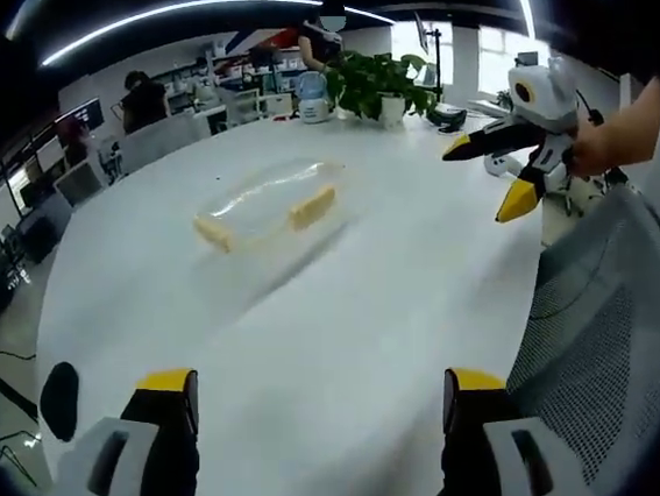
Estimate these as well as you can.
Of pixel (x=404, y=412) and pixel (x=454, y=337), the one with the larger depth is pixel (x=454, y=337).
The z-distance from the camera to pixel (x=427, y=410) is 14.3cm.
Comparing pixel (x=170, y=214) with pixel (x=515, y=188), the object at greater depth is pixel (x=170, y=214).
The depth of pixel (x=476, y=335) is 18.5cm.
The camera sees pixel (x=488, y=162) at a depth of 46.0cm.
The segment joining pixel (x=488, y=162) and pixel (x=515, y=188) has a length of 37.8cm.
